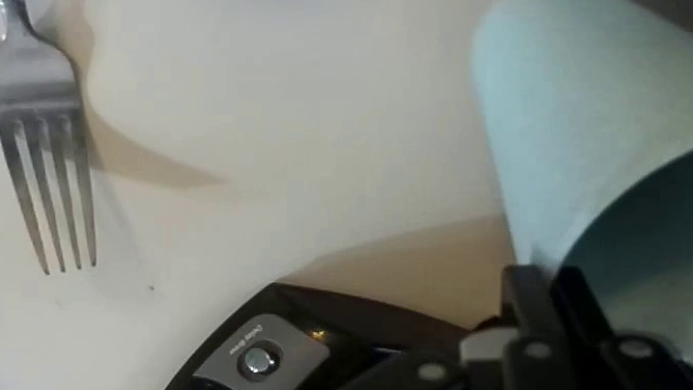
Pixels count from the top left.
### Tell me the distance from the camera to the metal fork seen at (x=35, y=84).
246mm

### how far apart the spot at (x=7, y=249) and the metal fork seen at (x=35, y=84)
61mm

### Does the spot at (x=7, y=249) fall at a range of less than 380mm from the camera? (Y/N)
Y

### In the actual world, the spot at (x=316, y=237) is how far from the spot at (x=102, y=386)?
103mm

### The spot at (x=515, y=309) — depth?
148mm

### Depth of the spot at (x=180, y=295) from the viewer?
303mm

